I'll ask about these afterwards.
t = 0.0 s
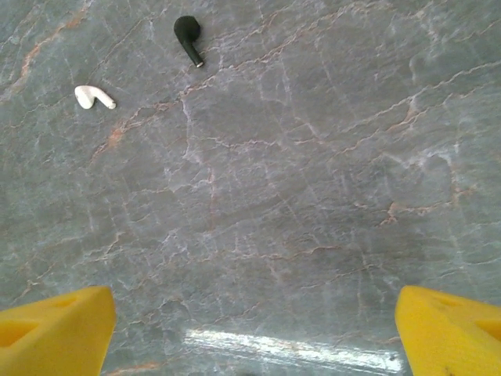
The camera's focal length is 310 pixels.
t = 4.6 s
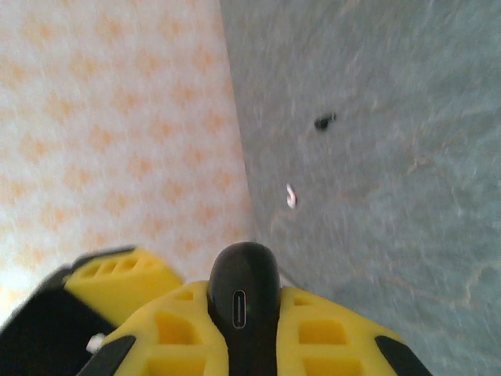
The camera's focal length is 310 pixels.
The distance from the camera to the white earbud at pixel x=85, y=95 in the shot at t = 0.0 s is 8.8 inches.
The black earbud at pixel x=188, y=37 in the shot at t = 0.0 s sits 7.7 inches from the camera.
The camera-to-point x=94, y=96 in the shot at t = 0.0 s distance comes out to 8.9 inches.
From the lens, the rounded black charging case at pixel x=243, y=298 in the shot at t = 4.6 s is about 3.0 inches away.
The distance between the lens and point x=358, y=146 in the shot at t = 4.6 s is 12.8 inches.
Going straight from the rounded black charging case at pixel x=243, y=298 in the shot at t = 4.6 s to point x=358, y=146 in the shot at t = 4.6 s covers 11.1 inches.
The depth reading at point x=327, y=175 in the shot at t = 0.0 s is 6.9 inches.
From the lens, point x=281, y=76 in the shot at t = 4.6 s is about 17.5 inches away.
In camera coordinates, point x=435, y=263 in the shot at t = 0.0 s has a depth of 6.2 inches.
